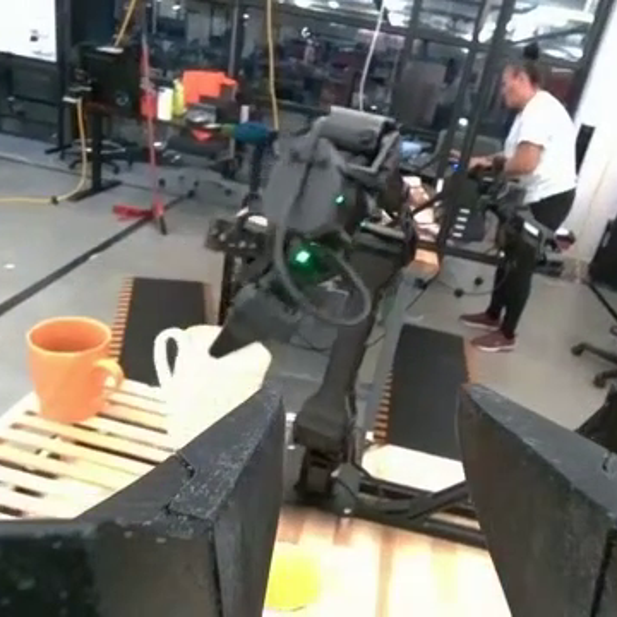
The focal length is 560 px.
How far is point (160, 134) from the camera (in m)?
5.404
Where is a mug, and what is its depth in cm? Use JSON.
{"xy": [71, 367], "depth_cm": 61.1}
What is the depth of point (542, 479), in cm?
7.2
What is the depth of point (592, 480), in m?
0.067
